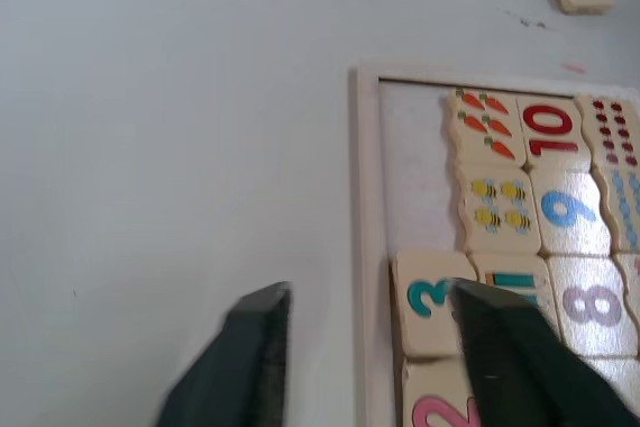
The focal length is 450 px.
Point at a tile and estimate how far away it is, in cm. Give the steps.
Pixel: (595, 323)
Edges: (584, 258), (603, 356)
Size in pixels = sqrt((603 - 584)^2 + (356 - 258)^2) = 100 px
True size: about 3.4 cm
Depth = focal length * true size / size in pixels = 450 * 3.4 / 100 = 15.3 cm
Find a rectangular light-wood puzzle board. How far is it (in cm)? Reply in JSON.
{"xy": [526, 187], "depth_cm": 16.7}
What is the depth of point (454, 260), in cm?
15.1
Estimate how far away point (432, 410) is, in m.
0.13
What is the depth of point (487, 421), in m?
0.08
